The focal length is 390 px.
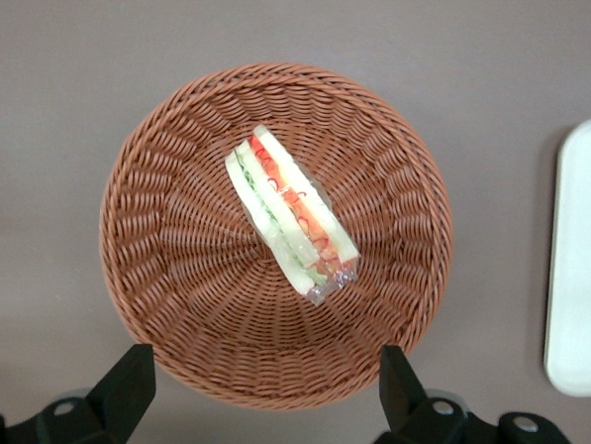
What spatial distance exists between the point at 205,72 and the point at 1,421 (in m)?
0.312

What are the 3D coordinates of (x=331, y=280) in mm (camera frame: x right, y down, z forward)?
(23, 37, 242)

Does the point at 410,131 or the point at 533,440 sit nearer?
the point at 533,440

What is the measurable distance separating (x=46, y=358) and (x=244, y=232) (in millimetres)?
251

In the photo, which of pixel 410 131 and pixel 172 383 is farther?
pixel 172 383

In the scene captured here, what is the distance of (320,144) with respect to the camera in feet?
1.126

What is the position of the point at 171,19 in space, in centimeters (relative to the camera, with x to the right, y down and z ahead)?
(-11.2, -18.3, 34.9)

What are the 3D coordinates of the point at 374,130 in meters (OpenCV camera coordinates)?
(0.064, -0.074, 0.313)

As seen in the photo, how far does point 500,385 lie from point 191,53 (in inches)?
17.47

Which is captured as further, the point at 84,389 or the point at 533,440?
the point at 84,389

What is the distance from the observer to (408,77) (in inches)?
13.79

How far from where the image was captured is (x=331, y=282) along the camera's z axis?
0.796 feet

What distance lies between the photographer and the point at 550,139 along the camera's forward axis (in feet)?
1.163

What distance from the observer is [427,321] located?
0.323 metres

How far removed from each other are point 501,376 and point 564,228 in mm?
160

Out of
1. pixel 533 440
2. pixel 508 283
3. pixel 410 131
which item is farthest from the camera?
pixel 508 283

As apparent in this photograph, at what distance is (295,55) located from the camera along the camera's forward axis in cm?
35.0

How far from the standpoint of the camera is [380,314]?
354mm

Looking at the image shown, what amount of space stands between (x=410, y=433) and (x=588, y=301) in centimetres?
38.6

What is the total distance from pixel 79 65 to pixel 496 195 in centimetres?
40.8

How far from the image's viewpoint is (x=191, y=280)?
0.367 metres

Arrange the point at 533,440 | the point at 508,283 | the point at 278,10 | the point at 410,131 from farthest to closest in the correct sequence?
the point at 508,283
the point at 278,10
the point at 410,131
the point at 533,440

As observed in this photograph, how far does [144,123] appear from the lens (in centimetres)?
30.6
